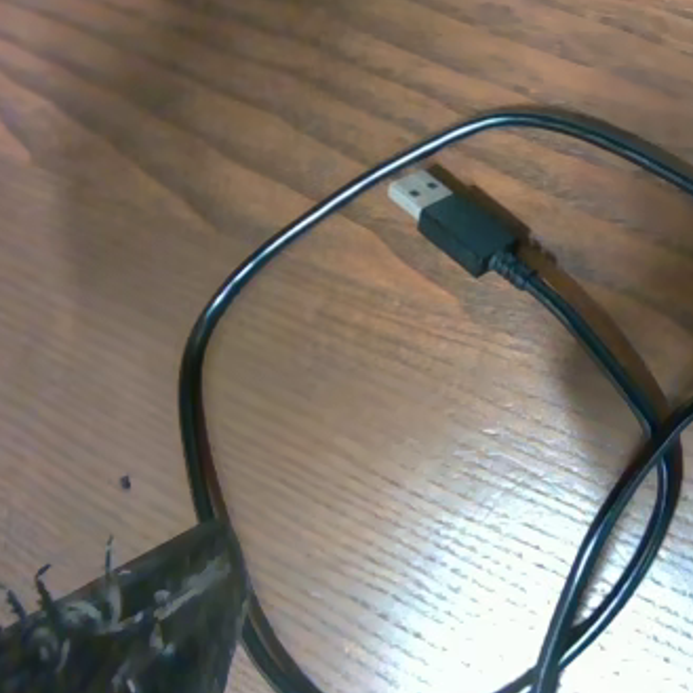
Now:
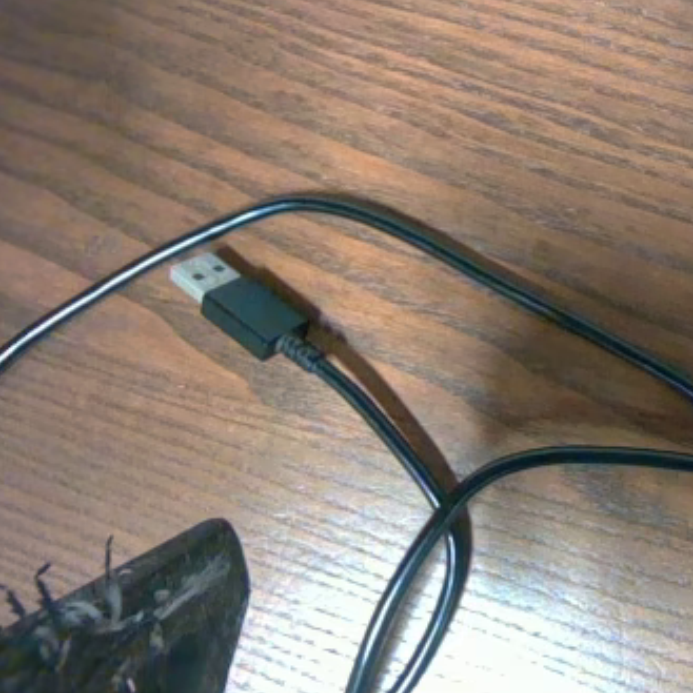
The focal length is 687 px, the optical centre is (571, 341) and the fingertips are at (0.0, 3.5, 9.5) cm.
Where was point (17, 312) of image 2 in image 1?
[254, 232]
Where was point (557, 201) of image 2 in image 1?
out of view
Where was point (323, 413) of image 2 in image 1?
[532, 333]
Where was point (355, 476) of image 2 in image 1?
[563, 396]
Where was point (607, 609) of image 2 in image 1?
out of view
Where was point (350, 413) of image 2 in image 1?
[560, 333]
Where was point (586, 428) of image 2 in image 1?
out of view
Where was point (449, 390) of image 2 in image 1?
[662, 312]
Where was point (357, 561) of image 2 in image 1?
[564, 480]
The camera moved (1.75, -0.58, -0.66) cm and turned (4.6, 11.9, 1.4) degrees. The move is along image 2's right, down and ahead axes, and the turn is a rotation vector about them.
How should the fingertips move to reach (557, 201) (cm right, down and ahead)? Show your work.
In image 1: out of view, so can't triangulate
Depth by eye: about 17.5 cm
Right of the camera = (x - centre x) * depth / focal length = (557 - 571) * 17.5 / 687 = -0.4 cm
Down from the camera = (y - centre y) * depth / focal length = (201 - 341) * 17.5 / 687 = -3.6 cm
Offset = (right, down, depth) - fingertips = (-0.4, -3.6, 17.5) - (0.0, 3.5, 9.5) = (-0.4, -7.1, 8.0) cm
Between the fingers? no
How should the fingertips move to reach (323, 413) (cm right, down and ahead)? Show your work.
In image 1: (532, 333)
Lens distortion: small
Corrected for the turn = (532, 333) rotated by (-4.6, -11.9, -1.4) degrees = (385, 392)
Shift in x = 385 - 323 = 62 px
Pixels from centre = 385 - 571 = -186 px
Depth = (focal length * move right - pixels from centre * move ahead) / shift = (687 * 1.75 - (-186) * (-0.66)) / 62 = (1202.25 - 122.76) / 62 = 1079.49 / 62 = 17.4 cm
Right of the camera = (x - centre x) * depth / focal length = (323 - 571) * 17.4 / 687 = -6.3 cm
Down from the camera = (y - centre y) * depth / focal length = (413 - 341) * 17.4 / 687 = 1.8 cm
Offset = (right, down, depth) - fingertips = (-6.3, 1.8, 17.4) - (0.0, 3.5, 9.5) = (-6.3, -1.7, 7.9) cm
Between the fingers? no
